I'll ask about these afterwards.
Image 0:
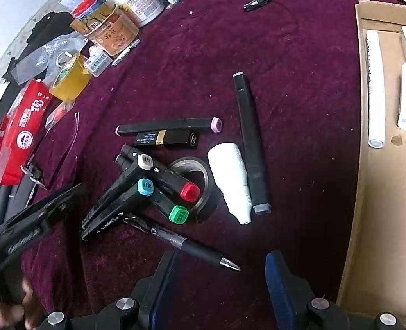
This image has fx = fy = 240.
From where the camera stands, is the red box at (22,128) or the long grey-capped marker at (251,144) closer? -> Looking at the red box at (22,128) and the long grey-capped marker at (251,144), the camera sits closer to the long grey-capped marker.
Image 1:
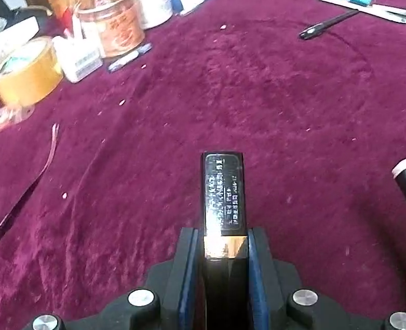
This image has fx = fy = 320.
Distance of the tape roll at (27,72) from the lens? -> Seen from the camera, the tape roll at (27,72) lies at a depth of 0.361m.
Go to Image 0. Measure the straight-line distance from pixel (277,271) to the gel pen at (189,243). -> The distance separating pixel (277,271) and the gel pen at (189,243) is roughly 0.108m.
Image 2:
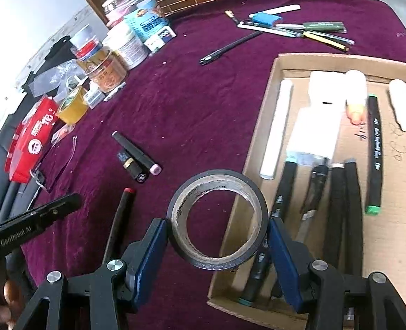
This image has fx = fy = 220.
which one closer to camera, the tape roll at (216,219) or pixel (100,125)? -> Comparing the tape roll at (216,219) and pixel (100,125), the smaller distance from the camera belongs to the tape roll at (216,219).
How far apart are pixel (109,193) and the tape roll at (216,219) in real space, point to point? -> From pixel (109,193) to the tape roll at (216,219) it is 0.185m.
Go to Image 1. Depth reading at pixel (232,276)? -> Pixel (232,276) appears at a camera distance of 0.113m.
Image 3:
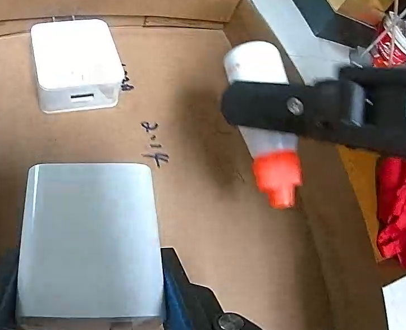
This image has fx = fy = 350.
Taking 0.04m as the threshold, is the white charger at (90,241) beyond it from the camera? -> yep
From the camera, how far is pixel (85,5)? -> The depth of pixel (85,5) is 0.192m.
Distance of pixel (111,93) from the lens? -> As far as I can tell, pixel (111,93) is 0.180m from the camera.
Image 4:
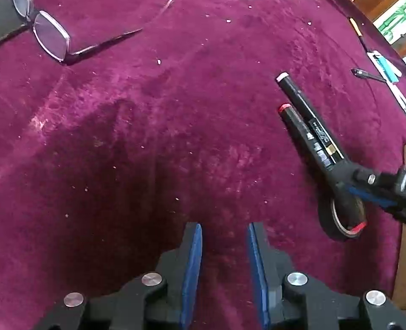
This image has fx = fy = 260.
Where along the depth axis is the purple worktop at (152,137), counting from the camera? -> The z-distance from the camera to the purple worktop at (152,137) is 0.196m.
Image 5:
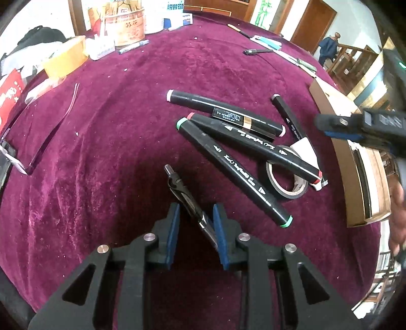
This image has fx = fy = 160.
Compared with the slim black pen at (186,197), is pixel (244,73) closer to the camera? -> nope
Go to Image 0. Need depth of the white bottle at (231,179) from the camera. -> The range from the camera to the white bottle at (231,179) is 0.184m.
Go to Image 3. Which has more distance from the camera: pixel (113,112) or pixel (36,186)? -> In terms of distance to the camera, between pixel (36,186) and pixel (113,112) the larger belongs to pixel (113,112).
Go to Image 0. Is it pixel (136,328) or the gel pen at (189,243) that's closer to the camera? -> Looking at pixel (136,328) and the gel pen at (189,243), what sits nearer the lens is pixel (136,328).
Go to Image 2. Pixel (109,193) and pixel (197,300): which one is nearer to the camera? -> Of pixel (197,300) and pixel (109,193), the one nearer the lens is pixel (197,300).
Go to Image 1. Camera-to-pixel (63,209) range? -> The range from the camera to pixel (63,209) is 0.265m.
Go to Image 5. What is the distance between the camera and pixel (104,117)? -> Pixel (104,117) sits 0.153m from the camera.
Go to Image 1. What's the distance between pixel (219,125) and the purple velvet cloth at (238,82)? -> The Euclidean distance from pixel (219,125) to the purple velvet cloth at (238,82) measures 0.068m.
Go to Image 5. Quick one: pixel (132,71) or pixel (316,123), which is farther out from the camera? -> Between pixel (132,71) and pixel (316,123), the one that lies farther from the camera is pixel (132,71).
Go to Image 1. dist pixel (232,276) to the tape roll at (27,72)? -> The estimated distance from the tape roll at (27,72) to pixel (232,276) is 0.380m.
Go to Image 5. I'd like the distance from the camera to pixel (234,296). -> The depth of pixel (234,296) is 0.100m.
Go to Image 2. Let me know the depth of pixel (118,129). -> Pixel (118,129) has a depth from the camera of 0.389m.
